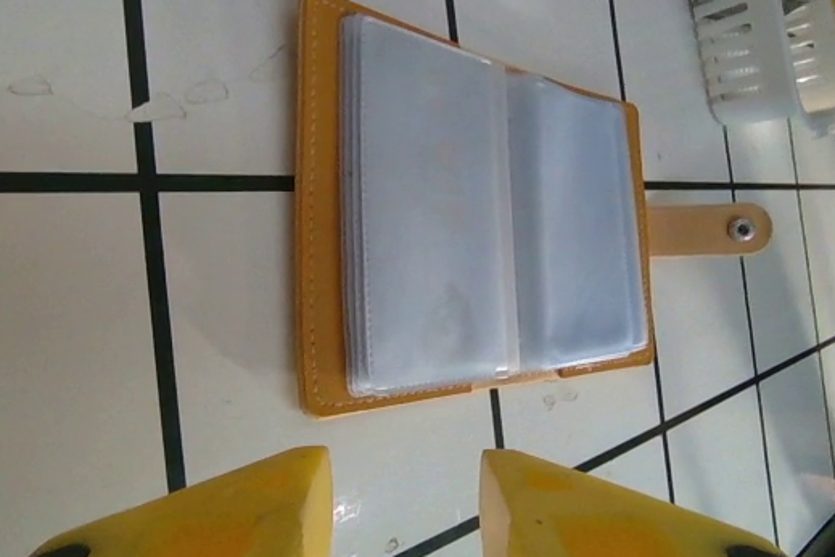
Q1. To separate the tiles at pixel (12, 340) from the gripper, is it good advice to move the tiles at pixel (12, 340) toward the camera image's right?
A1. no

Q2. If this photo were printed on thin paper and viewed from the front, which side would the tiles at pixel (12, 340) be on, right or left?
A2. left

